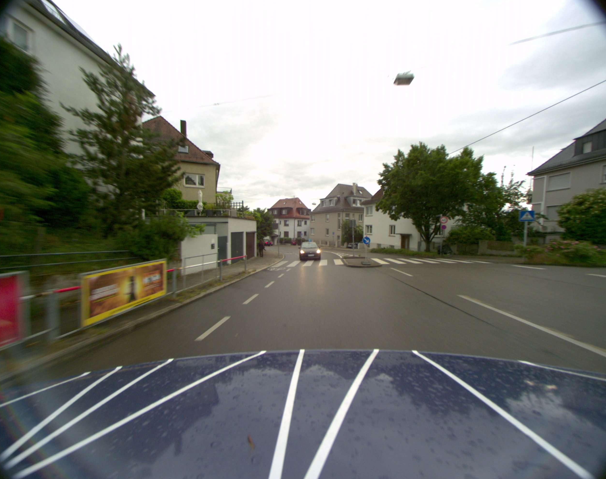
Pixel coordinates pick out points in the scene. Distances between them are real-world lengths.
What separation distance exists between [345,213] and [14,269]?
41.2 meters

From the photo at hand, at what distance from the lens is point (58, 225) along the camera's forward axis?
5.97 m

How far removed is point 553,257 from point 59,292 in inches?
804

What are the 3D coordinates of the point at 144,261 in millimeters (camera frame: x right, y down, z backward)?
(-5014, 701, -6922)

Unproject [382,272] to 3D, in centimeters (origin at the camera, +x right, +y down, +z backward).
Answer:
(372, 153, -1023)

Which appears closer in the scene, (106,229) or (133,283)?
(133,283)

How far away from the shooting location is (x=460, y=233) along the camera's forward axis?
2581cm

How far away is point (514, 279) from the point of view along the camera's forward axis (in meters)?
7.82

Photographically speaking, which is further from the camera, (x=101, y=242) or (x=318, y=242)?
(x=318, y=242)

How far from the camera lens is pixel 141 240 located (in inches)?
267

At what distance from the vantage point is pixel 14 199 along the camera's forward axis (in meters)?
3.45

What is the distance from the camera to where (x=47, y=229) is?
6018 mm

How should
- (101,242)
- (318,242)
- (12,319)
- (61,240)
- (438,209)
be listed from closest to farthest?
1. (12,319)
2. (61,240)
3. (101,242)
4. (438,209)
5. (318,242)

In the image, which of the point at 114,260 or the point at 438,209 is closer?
the point at 114,260

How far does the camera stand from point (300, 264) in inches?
587

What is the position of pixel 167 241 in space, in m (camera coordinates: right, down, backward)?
(-4.72, 0.08, -7.65)

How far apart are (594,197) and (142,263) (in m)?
25.8

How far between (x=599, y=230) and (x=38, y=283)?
2656cm

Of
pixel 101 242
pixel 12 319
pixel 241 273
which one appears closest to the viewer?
pixel 12 319

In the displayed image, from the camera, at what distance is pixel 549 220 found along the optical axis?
74.2 ft

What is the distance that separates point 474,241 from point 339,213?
24924 millimetres

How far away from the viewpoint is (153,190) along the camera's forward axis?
22.3ft

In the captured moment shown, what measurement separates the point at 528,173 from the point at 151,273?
116 ft
